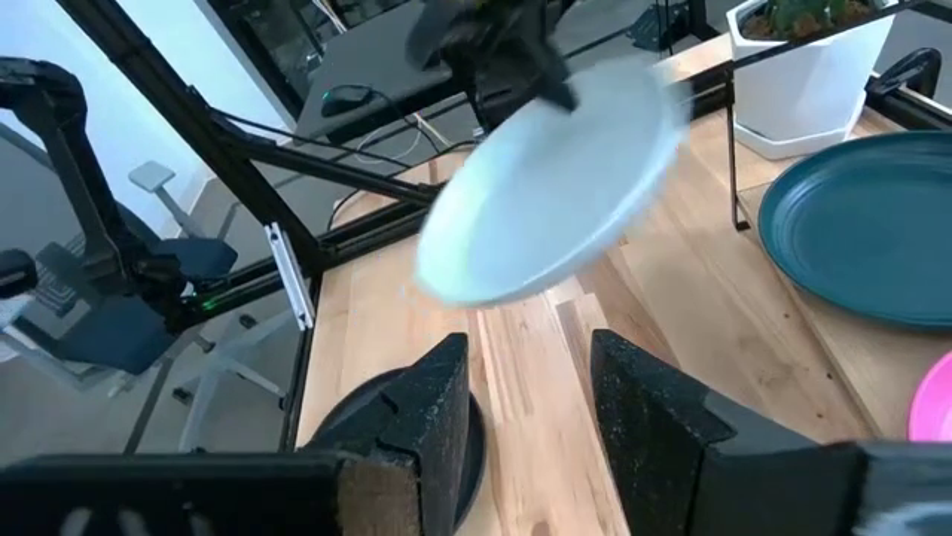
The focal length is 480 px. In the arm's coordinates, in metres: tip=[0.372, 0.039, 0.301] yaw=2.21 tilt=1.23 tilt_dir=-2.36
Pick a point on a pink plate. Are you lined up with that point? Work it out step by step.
Pink plate: pixel (930, 411)
Where the gripper would land if lowered straight down: below the image
Offset right in the image ≈ 0.159 m
Offset up in the image ≈ 0.073 m
Image right, in the arm's axes = (cos(yaw), sin(yaw)) = (cos(2.21), sin(2.21)) = (-0.597, 0.803)
Image up, in the arm's axes = (-sin(yaw), cos(yaw)) = (-0.803, -0.597)
Move = offset right · image right + offset up · image up = 0.159 · (-0.597, 0.803) + 0.073 · (-0.803, -0.597) = (-0.154, 0.084) m
Target = tip + move = (0.372, 0.039) + (-0.154, 0.084) = (0.218, 0.123) m
Distance to move = √((-0.154)² + 0.084²) = 0.175 m
Lined up (within 0.02 m)? 0.175 ≥ 0.02, so no
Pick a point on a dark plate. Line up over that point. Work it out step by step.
Dark plate: pixel (854, 216)
Where the gripper would land if lowered straight down: below the image
Offset right in the image ≈ 0.215 m
Offset up in the image ≈ 0.249 m
Image right, in the arm's axes = (cos(yaw), sin(yaw)) = (cos(2.21), sin(2.21)) = (-0.597, 0.803)
Image up, in the arm's axes = (-sin(yaw), cos(yaw)) = (-0.803, -0.597)
Move = offset right · image right + offset up · image up = 0.215 · (-0.597, 0.803) + 0.249 · (-0.803, -0.597) = (-0.328, 0.024) m
Target = tip + move = (0.372, 0.039) + (-0.328, 0.024) = (0.044, 0.063) m
Distance to move = √((-0.328)² + 0.024²) = 0.329 m
Lined up to begin with (within 0.02 m)? 0.329 ≥ 0.02, so no
